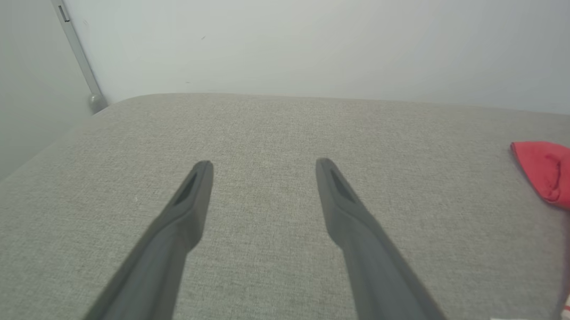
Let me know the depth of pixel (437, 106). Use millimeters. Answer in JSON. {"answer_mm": 390}
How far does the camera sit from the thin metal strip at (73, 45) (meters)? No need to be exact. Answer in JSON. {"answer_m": 0.61}
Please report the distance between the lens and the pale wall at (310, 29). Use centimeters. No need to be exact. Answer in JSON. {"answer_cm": 54}
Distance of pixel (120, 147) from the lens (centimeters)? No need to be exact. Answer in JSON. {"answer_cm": 30}
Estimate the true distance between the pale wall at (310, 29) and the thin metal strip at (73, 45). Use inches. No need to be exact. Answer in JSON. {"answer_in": 23}
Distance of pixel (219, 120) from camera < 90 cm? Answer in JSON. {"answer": true}
